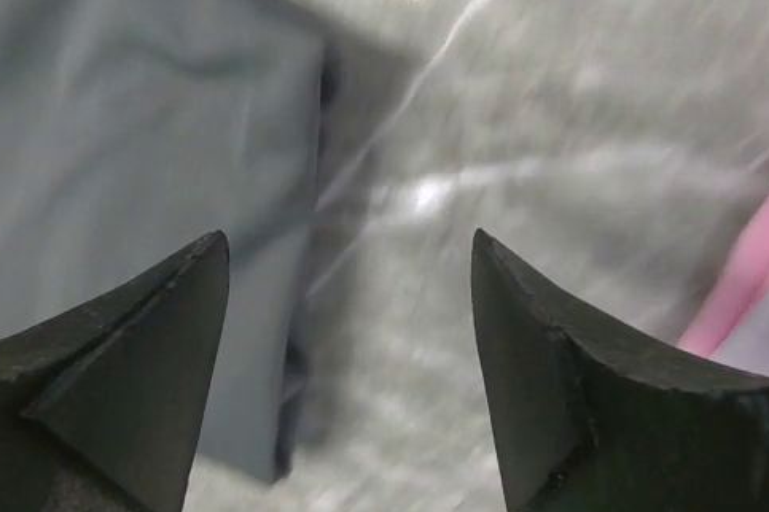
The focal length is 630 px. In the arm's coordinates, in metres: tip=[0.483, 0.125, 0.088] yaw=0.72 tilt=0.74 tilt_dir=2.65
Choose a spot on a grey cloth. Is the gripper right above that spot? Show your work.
Grey cloth: pixel (67, 108)
Going straight down, the gripper lands at: (421, 185)
Error right in the image ≈ -0.147 m
Error up in the image ≈ 0.023 m
Image right, in the arm's axes = (cos(yaw), sin(yaw)) = (cos(0.72), sin(0.72)) = (0.752, 0.659)
Image up, in the arm's axes = (-sin(yaw), cos(yaw)) = (-0.659, 0.752)
Move = error right × image right + error up × image up = -0.147 × (0.752, 0.659) + 0.023 × (-0.659, 0.752) = (-0.126, -0.080) m
New position = tip + move = (0.483, 0.125) + (-0.126, -0.080) = (0.357, 0.045) m
Length of the move = √((-0.126)² + (-0.080)²) = 0.149 m
Lined up (within 0.02 m)? 0.149 ≥ 0.02, so no
